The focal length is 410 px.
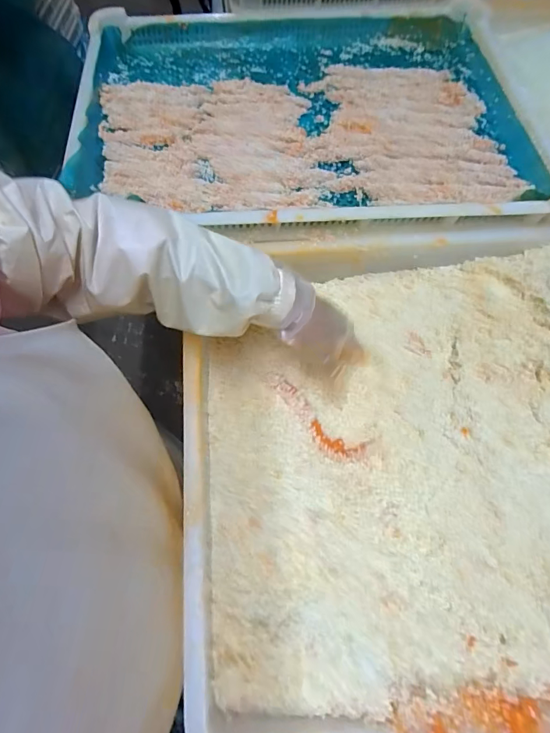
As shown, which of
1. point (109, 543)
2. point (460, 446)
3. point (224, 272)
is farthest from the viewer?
point (460, 446)

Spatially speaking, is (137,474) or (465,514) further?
(465,514)

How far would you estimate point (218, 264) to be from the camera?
1.154 ft

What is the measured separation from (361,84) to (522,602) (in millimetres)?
613

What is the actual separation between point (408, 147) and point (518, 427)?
348 millimetres

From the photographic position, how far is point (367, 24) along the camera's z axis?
1.869 ft

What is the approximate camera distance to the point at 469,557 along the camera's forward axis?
1.471ft

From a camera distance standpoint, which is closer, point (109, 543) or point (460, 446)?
point (109, 543)

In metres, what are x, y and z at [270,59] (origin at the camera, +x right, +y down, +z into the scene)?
(-0.008, -0.491, 0.558)

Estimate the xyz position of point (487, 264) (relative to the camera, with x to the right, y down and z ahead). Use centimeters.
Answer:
(25.5, -13.6, 51.5)

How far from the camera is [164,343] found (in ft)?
4.878

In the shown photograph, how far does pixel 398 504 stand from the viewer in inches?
18.95

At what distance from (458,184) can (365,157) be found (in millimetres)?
119

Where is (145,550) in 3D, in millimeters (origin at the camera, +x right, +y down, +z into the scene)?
(-97, 122, 333)

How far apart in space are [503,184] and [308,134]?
0.830ft

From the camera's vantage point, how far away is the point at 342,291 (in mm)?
532

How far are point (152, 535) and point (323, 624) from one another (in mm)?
162

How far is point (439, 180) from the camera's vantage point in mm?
497

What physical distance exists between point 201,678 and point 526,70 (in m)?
0.903

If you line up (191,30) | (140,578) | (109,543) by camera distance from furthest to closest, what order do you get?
(191,30)
(140,578)
(109,543)

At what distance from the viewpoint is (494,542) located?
448 millimetres

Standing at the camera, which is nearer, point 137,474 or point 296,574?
point 137,474

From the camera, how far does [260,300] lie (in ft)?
1.176
